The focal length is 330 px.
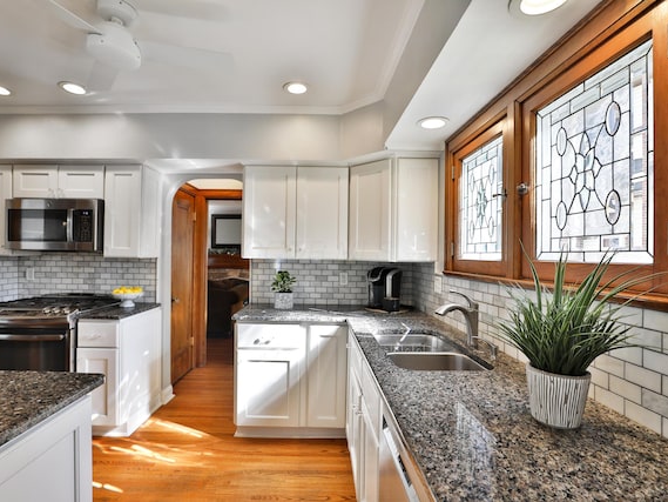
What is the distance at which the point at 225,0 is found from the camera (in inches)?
59.9

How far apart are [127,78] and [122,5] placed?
31.4 inches

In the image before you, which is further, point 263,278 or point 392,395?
point 263,278

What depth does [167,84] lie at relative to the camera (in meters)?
2.26

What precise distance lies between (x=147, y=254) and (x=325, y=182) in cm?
164

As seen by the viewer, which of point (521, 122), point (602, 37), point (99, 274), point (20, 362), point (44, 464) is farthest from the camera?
point (99, 274)

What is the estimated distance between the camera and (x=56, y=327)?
2.26 m

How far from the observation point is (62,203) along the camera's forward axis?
2597 mm

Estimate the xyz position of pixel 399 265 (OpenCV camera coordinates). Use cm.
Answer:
(61, 13, 318)

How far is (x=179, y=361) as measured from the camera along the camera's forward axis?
347 centimetres

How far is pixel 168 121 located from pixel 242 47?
1086 mm

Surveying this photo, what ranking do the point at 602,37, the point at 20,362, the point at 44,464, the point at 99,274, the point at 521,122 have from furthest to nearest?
the point at 99,274, the point at 20,362, the point at 521,122, the point at 602,37, the point at 44,464

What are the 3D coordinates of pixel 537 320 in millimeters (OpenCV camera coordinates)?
(554, 190, 943)

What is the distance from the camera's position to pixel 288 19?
1.66 meters

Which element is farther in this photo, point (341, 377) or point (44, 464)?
point (341, 377)

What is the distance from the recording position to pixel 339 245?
9.12ft

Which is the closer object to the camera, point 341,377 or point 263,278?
point 341,377

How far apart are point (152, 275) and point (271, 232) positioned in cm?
123

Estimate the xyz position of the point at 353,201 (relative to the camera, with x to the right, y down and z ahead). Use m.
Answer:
(0.16, -0.41, 2.77)

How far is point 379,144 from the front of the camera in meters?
2.42

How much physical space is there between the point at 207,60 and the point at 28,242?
2.23 meters

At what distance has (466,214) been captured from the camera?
7.36 feet

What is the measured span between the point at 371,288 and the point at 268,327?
3.14 feet
